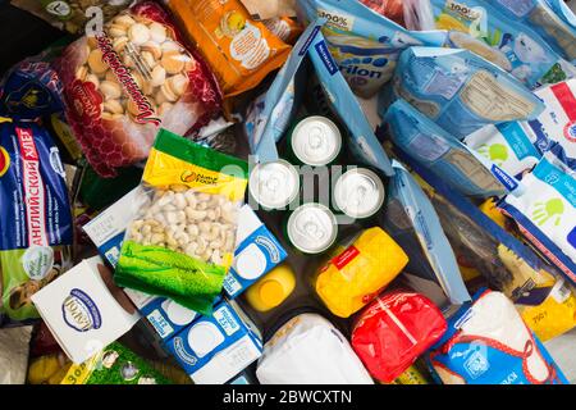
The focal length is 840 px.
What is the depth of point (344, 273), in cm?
104.0
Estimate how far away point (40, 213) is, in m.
1.02
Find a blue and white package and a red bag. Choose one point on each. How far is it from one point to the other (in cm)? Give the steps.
Blue and white package: pixel (460, 90), depth ≈ 106.1 cm
Red bag: pixel (396, 333), depth ≈ 102.9 cm
Offset across the image ≈ 31.5 cm
Depth offset = 106.1 - 102.9 = 3.2 cm
Distance = √(offset across the image² + depth offset²) = √(31.5² + 3.2²) = 31.7 cm
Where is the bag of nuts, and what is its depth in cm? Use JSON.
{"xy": [183, 223], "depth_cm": 97.2}
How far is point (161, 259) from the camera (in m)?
0.96
